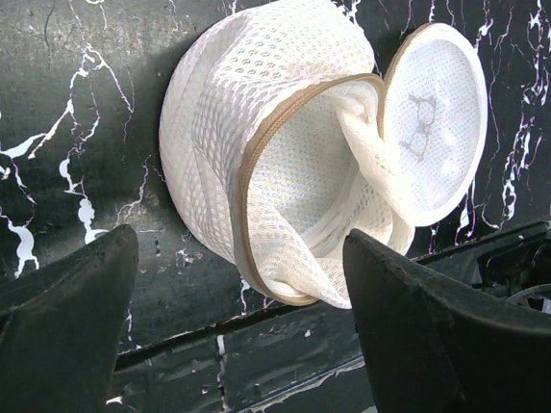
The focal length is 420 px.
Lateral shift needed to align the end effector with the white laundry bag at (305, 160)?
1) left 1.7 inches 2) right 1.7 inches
2) right 1.7 inches

